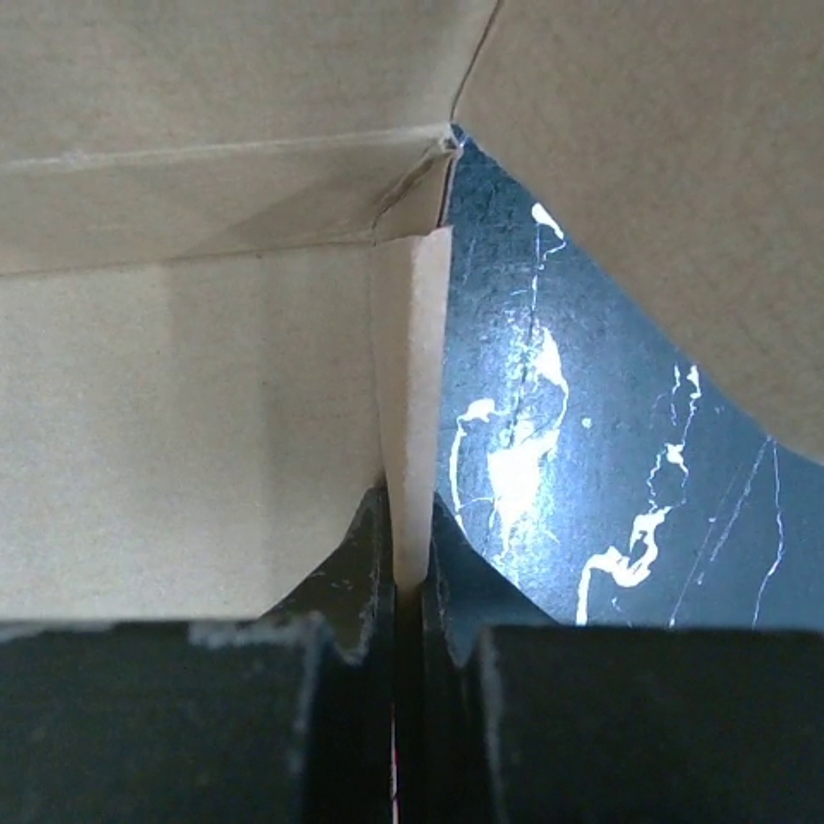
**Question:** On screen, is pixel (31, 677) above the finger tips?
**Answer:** no

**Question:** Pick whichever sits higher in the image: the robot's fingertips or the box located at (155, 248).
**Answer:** the box located at (155, 248)

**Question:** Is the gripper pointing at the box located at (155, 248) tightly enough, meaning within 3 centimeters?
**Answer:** no

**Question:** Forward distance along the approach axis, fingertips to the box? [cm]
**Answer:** 2.1

